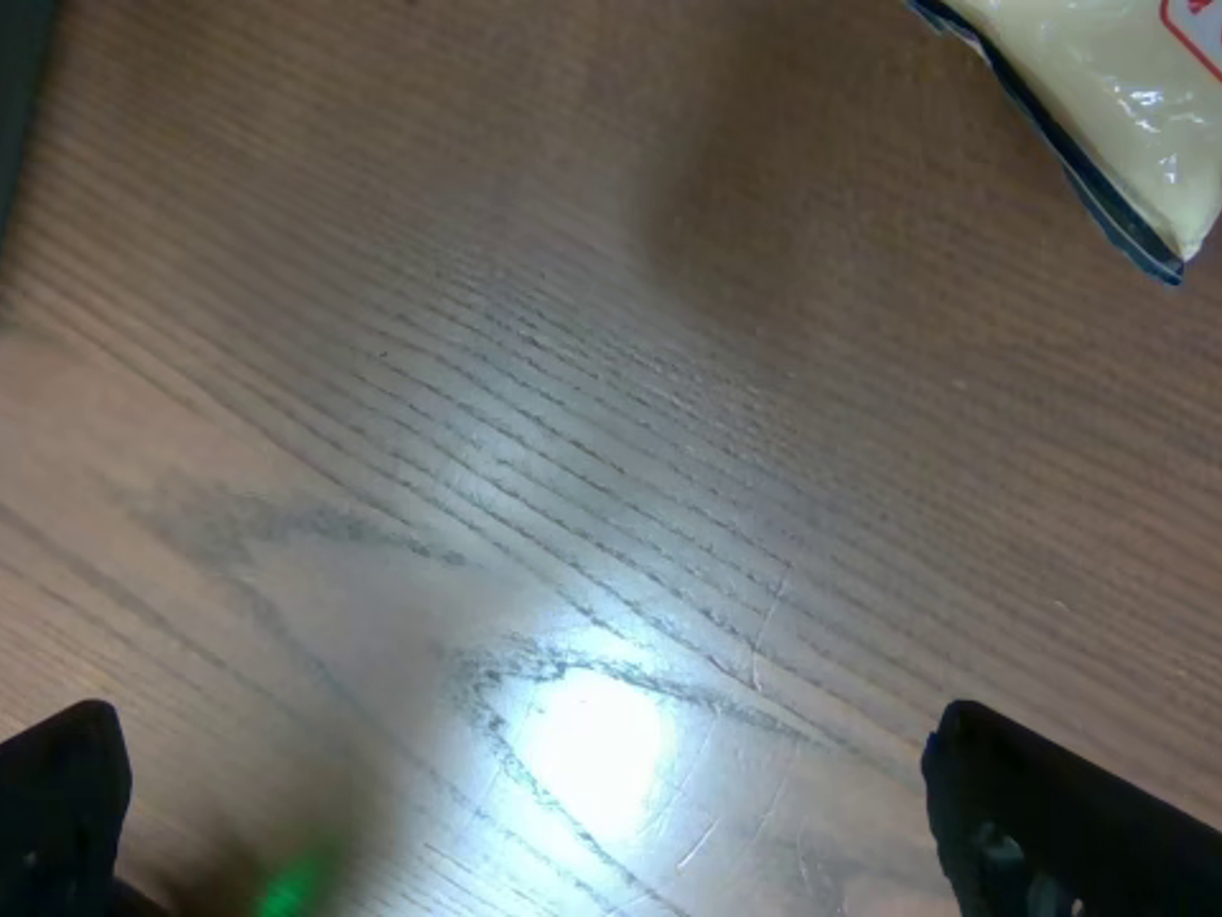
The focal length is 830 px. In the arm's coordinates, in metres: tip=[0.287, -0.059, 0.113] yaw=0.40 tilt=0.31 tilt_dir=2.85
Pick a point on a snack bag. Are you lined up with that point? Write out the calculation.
Snack bag: pixel (1164, 87)
Where the gripper would land: (628, 471)
Gap right in the image ≈ 0.087 m
Gap up in the image ≈ 0.082 m
Image right, in the arm's axes = (cos(yaw), sin(yaw)) = (cos(0.40), sin(0.40)) = (0.921, 0.389)
Image up, in the arm's axes = (-sin(yaw), cos(yaw)) = (-0.389, 0.921)
Move = gap right × image right + gap up × image up = 0.087 × (0.921, 0.389) + 0.082 × (-0.389, 0.921) = (0.048, 0.109) m
Target = tip + move = (0.287, -0.059) + (0.048, 0.109) = (0.335, 0.050) m
Length of the move = √(0.048² + 0.109²) = 0.119 m
Lined up (within 0.02 m)? 0.119 ≥ 0.02, so no
